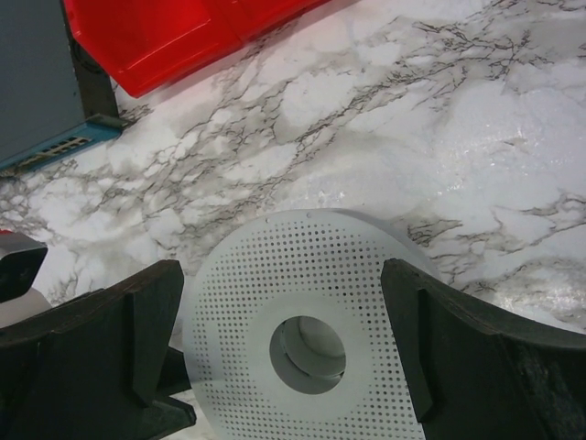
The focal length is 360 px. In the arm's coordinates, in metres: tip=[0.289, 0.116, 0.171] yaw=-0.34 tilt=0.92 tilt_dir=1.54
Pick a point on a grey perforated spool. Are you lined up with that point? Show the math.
Grey perforated spool: pixel (291, 277)
Going straight down, the gripper lands at: (338, 250)
Error right in the image ≈ -0.033 m
Error up in the image ≈ -0.019 m
Image right, in the arm's axes = (cos(yaw), sin(yaw)) = (cos(-0.34), sin(-0.34)) = (0.943, -0.333)
Image up, in the arm's axes = (-sin(yaw), cos(yaw)) = (0.333, 0.943)
Move = error right · image right + error up · image up = -0.033 · (0.943, -0.333) + (-0.019) · (0.333, 0.943) = (-0.037, -0.007) m
Goal = tip + move = (0.289, 0.116) + (-0.037, -0.007) = (0.252, 0.109) m
Length of the move = √((-0.037)² + (-0.007)²) = 0.038 m
Lined up (within 0.02 m)? 0.038 ≥ 0.02, so no
